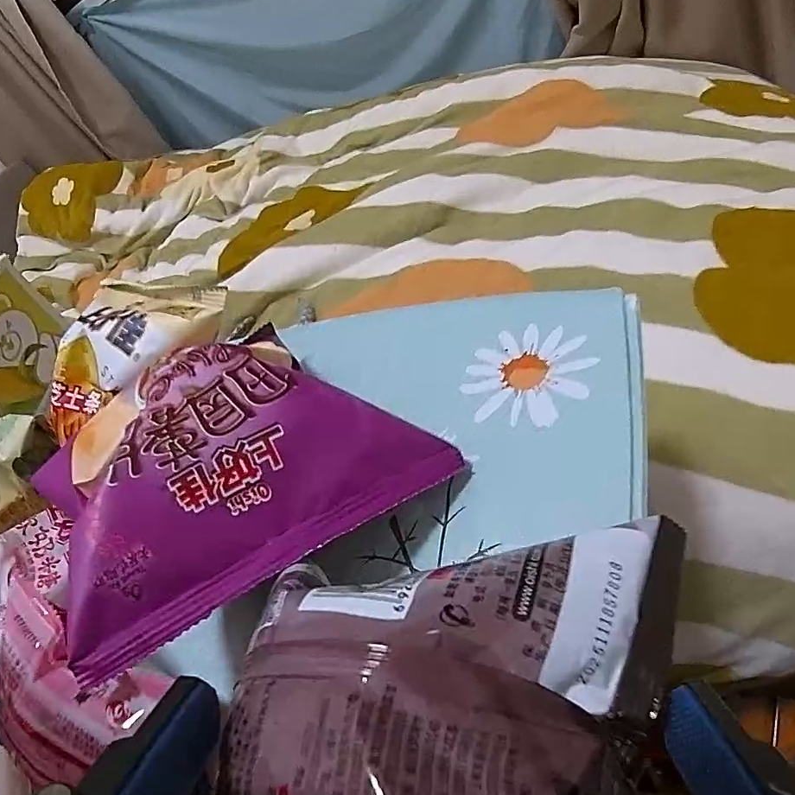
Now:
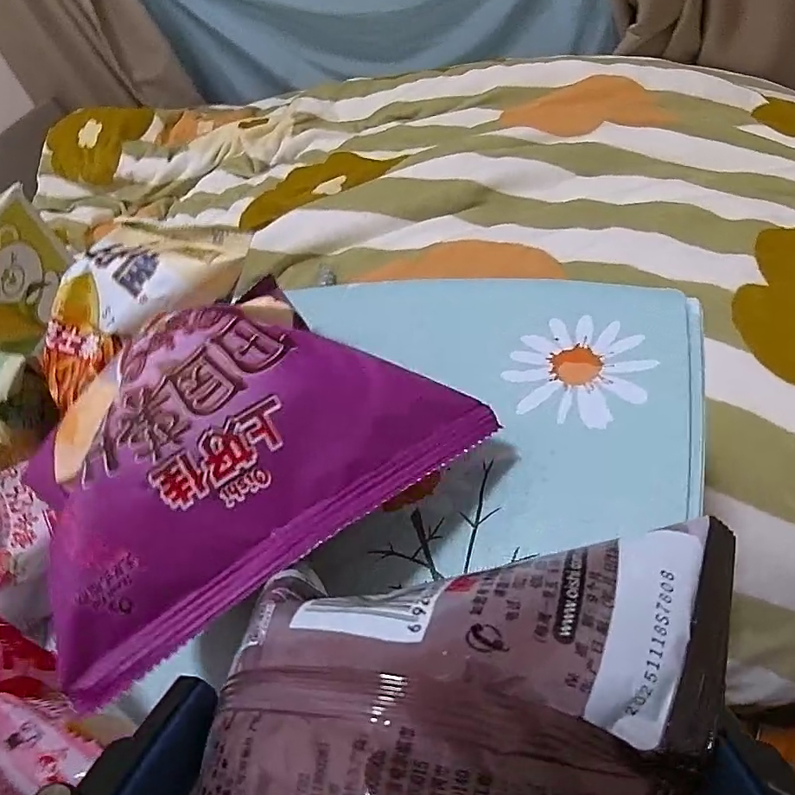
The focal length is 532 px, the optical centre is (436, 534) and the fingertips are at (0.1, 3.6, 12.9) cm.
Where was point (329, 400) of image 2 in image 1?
[324, 431]
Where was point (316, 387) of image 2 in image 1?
[314, 420]
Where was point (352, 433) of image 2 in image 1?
[341, 460]
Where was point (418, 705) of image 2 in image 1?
[399, 668]
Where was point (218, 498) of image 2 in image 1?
[225, 506]
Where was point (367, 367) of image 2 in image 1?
[357, 407]
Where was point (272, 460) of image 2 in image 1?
[273, 478]
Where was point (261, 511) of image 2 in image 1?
[261, 521]
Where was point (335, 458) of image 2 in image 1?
[327, 480]
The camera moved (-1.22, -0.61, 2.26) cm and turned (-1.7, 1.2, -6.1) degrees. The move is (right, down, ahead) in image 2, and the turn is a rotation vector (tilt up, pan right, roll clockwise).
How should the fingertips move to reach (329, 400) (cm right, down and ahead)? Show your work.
Match in image 1: (324, 431)
Lens distortion: small
Corrected for the turn = (324, 431) rotated by (1.7, -1.2, 6.1) degrees = (324, 402)
Parallax in x = 324 − 329 = -5 px, too small to triangulate
Depth by eye ≈ 13.1 cm
Right of the camera = (x − centre x) × depth / focal length = (329 − 436) × 13.1 / 532 = -2.6 cm
Down from the camera = (y − centre y) × depth / focal length = (400 − 534) × 13.1 / 532 = -3.3 cm
From the fingertips = (right, down, depth) − fingertips = (-2.6, -3.3, 13.1) − (0.1, 3.6, 12.9) = (-2.7, -6.9, 0.2) cm
Would closing now pinch that exact spot? no
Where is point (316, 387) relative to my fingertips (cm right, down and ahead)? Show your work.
Match in image 1: (314, 420)
Lens distortion: small
Corrected for the turn = (314, 420) rotated by (1.7, -1.2, 6.1) degrees = (315, 390)
Parallax in y = 390 − 387 = 3 px, too small to triangulate
Depth by eye ≈ 13.0 cm
Right of the camera ≈ -3.1 cm
Down from the camera ≈ -3.7 cm
From the fingertips = (right, down, depth) − fingertips = (-3.1, -3.7, 13.0) − (0.1, 3.6, 12.9) = (-3.2, -7.3, 0.1) cm
Would closing now pinch that exact spot? no
